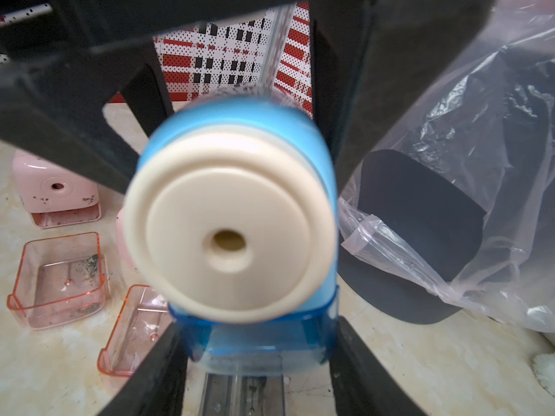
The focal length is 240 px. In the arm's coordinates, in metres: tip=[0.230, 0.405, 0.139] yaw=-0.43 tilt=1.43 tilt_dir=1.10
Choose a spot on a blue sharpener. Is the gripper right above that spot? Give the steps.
Blue sharpener: pixel (232, 231)
Spot straight below the gripper: (257, 338)
Error right in the picture ≈ -0.021 m
Error up in the picture ≈ -0.007 m (as if seen from straight overhead; perspective puts the point's pixel above the landing spot)
Picture right, in the arm's axes = (cos(yaw), sin(yaw)) = (cos(-0.43), sin(-0.43)) = (0.909, -0.417)
Picture up, in the arm's axes = (-sin(yaw), cos(yaw)) = (0.417, 0.909)
Move = error right × picture right + error up × picture up = -0.021 × (0.909, -0.417) + (-0.007) × (0.417, 0.909) = (-0.022, 0.002) m
Target = tip + move = (0.230, 0.405) + (-0.022, 0.002) = (0.208, 0.407) m
Length of the move = √((-0.022)² + 0.002²) = 0.022 m
Lined up (within 0.02 m)? 0.022 ≥ 0.02, so no
